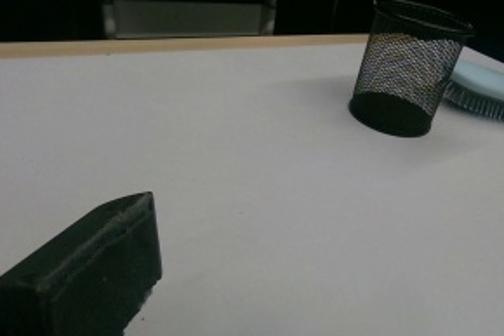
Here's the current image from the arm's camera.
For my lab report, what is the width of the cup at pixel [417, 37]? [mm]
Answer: I'd estimate 74 mm.
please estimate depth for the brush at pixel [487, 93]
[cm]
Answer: The camera is 40.1 cm from the brush at pixel [487, 93].
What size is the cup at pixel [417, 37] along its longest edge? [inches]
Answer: It's about 4.9 in long.
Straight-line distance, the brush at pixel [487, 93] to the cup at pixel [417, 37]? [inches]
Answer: The distance is about 5.7 in.
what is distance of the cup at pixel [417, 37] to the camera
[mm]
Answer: I'd say 301 mm.
